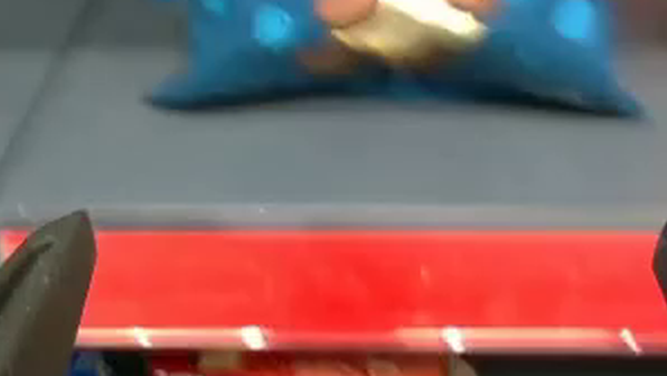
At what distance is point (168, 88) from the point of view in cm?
31.2

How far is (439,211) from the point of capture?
0.876 feet

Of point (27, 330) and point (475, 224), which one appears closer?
point (27, 330)

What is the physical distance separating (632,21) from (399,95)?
0.15 m

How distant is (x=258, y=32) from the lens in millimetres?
280

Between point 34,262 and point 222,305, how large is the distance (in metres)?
0.17

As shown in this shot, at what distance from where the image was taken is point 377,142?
0.30 metres

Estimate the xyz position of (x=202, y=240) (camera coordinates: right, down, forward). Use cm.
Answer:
(-4.7, 1.9, 26.0)

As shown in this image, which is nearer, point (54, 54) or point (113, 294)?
point (113, 294)

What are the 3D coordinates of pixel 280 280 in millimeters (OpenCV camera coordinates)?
(-19, 34, 265)

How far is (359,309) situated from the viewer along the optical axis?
0.27 meters

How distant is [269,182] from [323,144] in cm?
3.2

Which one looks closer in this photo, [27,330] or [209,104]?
[27,330]

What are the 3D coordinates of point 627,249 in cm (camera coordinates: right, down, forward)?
(10.3, 2.2, 25.9)

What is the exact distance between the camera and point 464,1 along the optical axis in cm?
27.4

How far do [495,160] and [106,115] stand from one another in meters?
0.16

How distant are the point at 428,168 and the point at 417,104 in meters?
0.05

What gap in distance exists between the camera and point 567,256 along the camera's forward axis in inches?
10.21

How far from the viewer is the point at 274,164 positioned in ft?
0.95

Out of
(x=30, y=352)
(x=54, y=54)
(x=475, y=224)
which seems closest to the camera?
(x=30, y=352)

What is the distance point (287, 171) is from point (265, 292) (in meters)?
0.05

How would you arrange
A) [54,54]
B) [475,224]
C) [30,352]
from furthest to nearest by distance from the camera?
[54,54] → [475,224] → [30,352]

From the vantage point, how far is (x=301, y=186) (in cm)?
27.8
